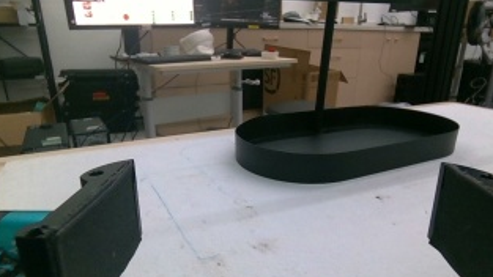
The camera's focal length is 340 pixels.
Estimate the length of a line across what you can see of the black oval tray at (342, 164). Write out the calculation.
True size: about 25.9 cm
Edges: (235, 154), (457, 133)
Apparent size = sqrt((457 - 235)^2 + (154 - 133)^2) = 223 px
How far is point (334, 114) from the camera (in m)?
0.496
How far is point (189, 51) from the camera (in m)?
1.816
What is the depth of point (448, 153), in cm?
39.8
